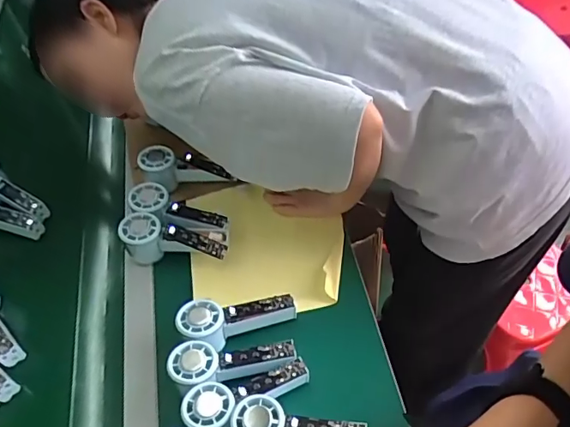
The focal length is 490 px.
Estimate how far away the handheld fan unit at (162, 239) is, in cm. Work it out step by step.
Opposite edges: (122, 219), (223, 258)
Real size: about 16.1 cm
Size in pixels = sqrt((223 - 122)^2 + (258 - 219)^2) = 108 px
Distance from the camera = focal length * real size / size in pixels = 490 * 16.1 / 108 = 73.0 cm
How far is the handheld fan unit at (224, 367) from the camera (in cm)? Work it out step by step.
Opposite edges: (168, 374), (293, 340)
Real size: about 16.1 cm
Size in pixels = sqrt((293 - 168)^2 + (374 - 340)^2) = 130 px
Distance from the camera = focal length * real size / size in pixels = 490 * 16.1 / 130 = 60.7 cm
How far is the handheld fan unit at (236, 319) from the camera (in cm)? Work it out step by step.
Opposite edges: (174, 323), (295, 316)
Real size: about 15.9 cm
Size in pixels = sqrt((295 - 174)^2 + (323 - 316)^2) = 121 px
Distance from the camera = focal length * real size / size in pixels = 490 * 15.9 / 121 = 64.4 cm
